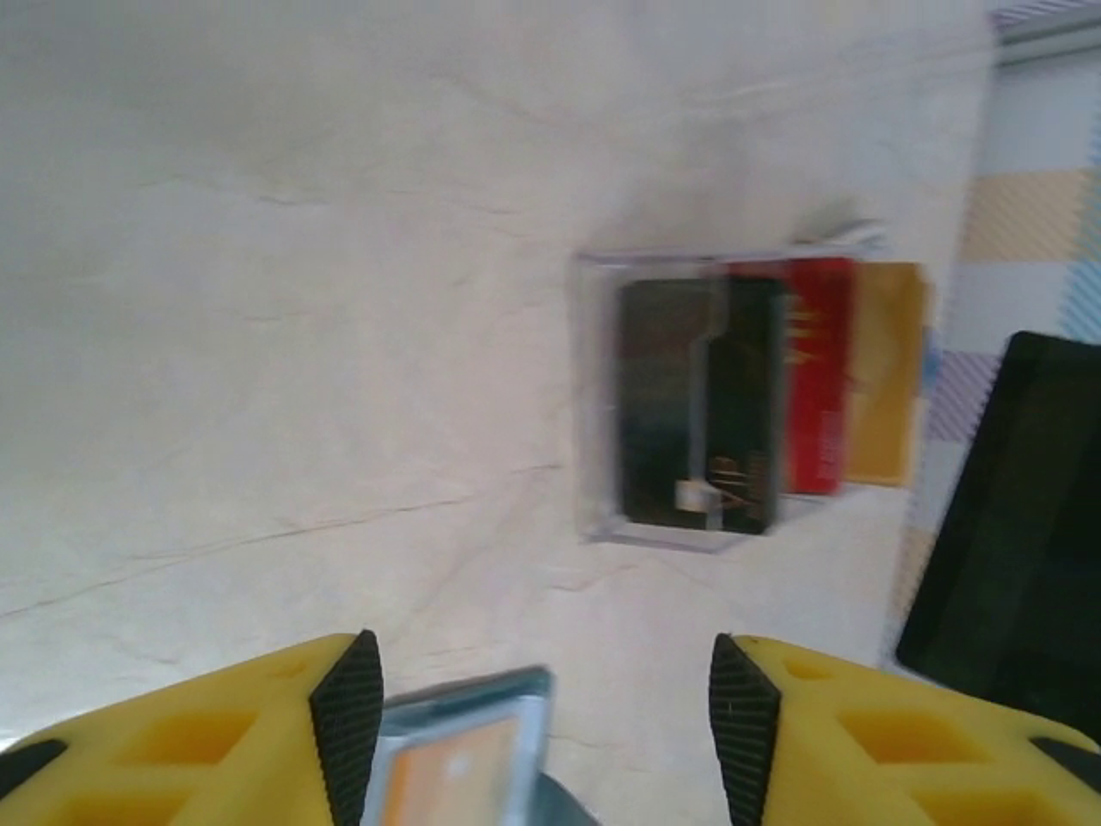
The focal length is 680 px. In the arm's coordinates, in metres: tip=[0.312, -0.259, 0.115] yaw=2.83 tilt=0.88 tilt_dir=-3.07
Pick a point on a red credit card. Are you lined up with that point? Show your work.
Red credit card: at (819, 317)
Spot straight below the gripper: (228, 522)
Gap right in the image ≈ 0.190 m
Gap up in the image ≈ 0.044 m
Image right, in the arm's axes = (cos(yaw), sin(yaw)) = (cos(2.83), sin(2.83)) = (-0.952, 0.307)
Image up, in the arm's axes = (-sin(yaw), cos(yaw)) = (-0.307, -0.952)
Move = gap right × image right + gap up × image up = 0.190 × (-0.952, 0.307) + 0.044 × (-0.307, -0.952) = (-0.194, 0.016) m
Target = tip + move = (0.312, -0.259) + (-0.194, 0.016) = (0.118, -0.243) m
Distance to move = √((-0.194)² + 0.016²) = 0.195 m
Lined up (within 0.02 m)? 0.195 ≥ 0.02, so no
